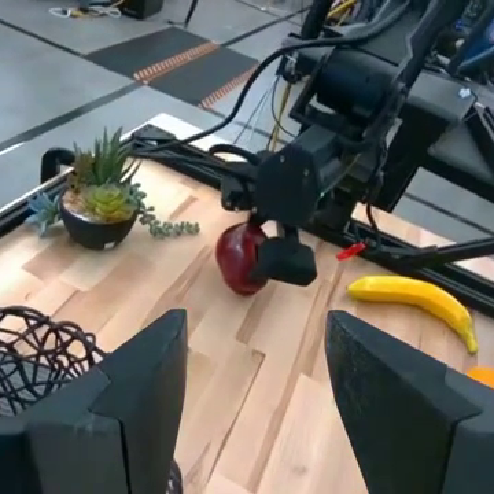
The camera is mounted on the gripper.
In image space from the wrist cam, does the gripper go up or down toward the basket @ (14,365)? Down
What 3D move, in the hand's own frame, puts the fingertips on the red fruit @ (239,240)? Right by 0.6 inches, down by 4.7 inches, forward by 16.6 inches
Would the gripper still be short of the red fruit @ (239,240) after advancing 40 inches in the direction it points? Nope
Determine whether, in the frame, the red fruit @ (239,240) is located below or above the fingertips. Above
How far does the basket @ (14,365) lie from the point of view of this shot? Approximately 15.5 inches
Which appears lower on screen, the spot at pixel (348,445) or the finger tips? The spot at pixel (348,445)
